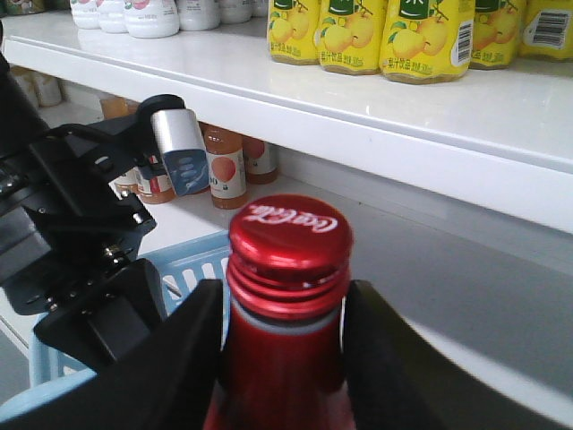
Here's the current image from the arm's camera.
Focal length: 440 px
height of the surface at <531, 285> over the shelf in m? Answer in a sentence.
It's 0.000 meters up.

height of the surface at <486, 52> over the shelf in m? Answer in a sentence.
It's 0.318 meters up.

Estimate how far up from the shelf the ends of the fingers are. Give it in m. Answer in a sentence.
The drop is 0.318 meters.

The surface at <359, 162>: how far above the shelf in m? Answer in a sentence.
Its height is 0.278 meters.

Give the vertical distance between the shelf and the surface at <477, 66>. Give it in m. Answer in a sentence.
Its height is 0.307 meters.

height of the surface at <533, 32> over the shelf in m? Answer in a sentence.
Its height is 0.326 meters.

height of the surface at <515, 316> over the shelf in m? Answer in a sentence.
Its height is 0.000 meters.

